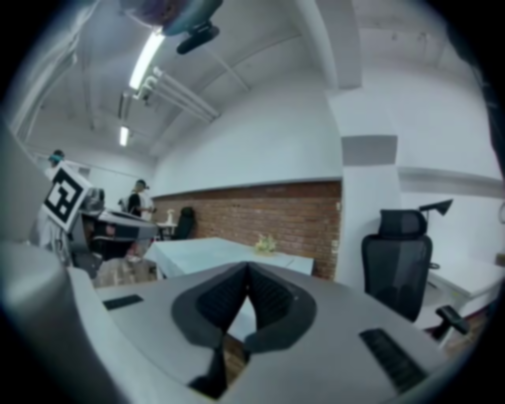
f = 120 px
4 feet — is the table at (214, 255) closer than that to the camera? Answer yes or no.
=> Yes.
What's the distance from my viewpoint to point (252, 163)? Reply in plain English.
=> Depth: 4.1 feet.
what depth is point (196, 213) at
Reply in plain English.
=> Its depth is about 6.3 feet.
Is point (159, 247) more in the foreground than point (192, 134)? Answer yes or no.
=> Yes.
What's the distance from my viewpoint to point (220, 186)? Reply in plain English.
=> The camera is 4.8 feet from point (220, 186).
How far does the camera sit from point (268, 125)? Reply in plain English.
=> Maybe 3.9 feet.
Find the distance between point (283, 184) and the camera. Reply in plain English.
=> Somewhere near 3.8 feet.
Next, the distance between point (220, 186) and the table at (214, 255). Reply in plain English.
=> 2.8 feet or so.
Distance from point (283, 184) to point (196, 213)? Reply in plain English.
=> They're about 4.9 feet apart.
